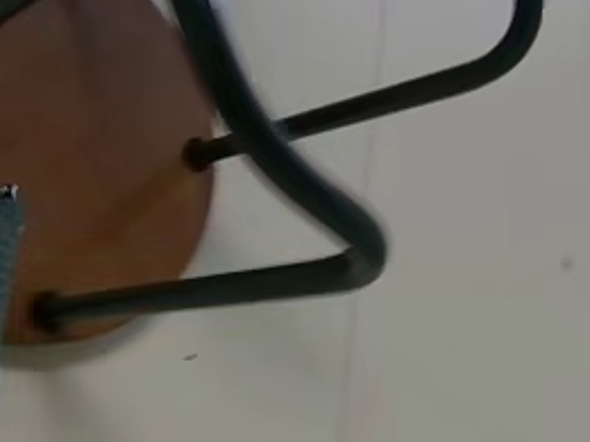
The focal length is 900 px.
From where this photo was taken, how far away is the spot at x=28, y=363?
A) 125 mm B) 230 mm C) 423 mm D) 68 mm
B)
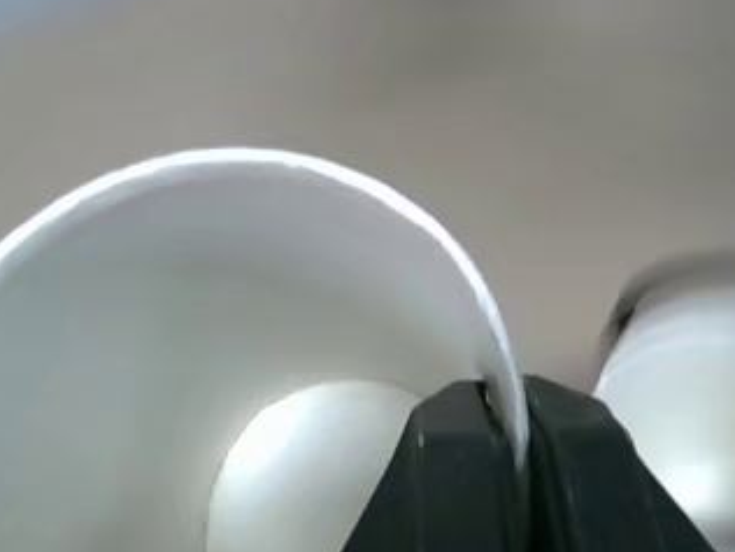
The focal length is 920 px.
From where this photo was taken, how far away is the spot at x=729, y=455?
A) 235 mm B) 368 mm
A)
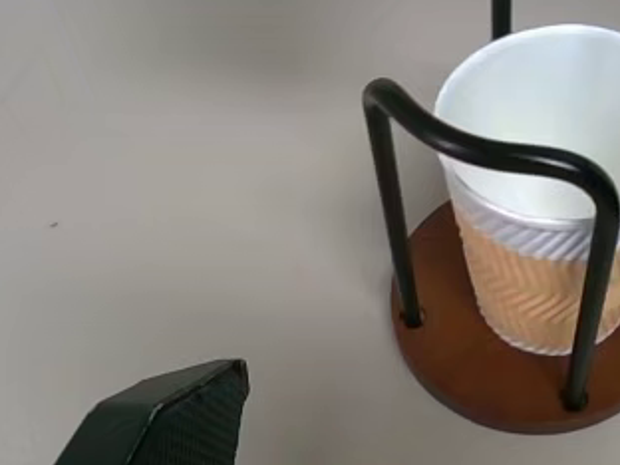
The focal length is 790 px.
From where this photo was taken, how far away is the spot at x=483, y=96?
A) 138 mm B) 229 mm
B)
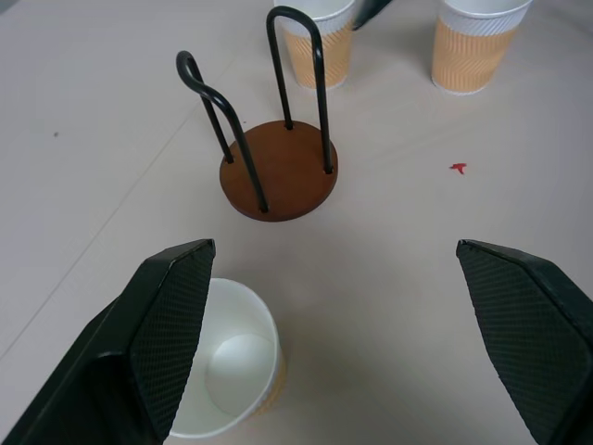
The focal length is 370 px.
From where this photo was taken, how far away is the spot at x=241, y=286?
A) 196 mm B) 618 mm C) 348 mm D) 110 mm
A)
